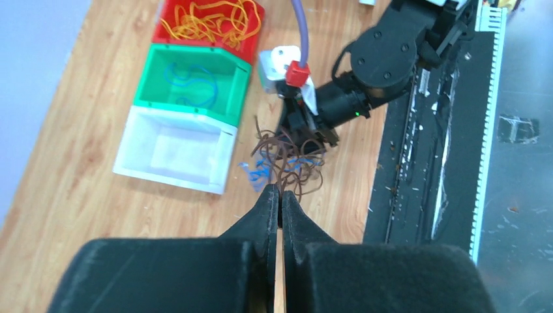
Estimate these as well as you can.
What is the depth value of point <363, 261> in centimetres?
3.3 centimeters
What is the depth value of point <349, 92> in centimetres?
32.7 centimeters
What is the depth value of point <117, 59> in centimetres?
61.2 centimeters
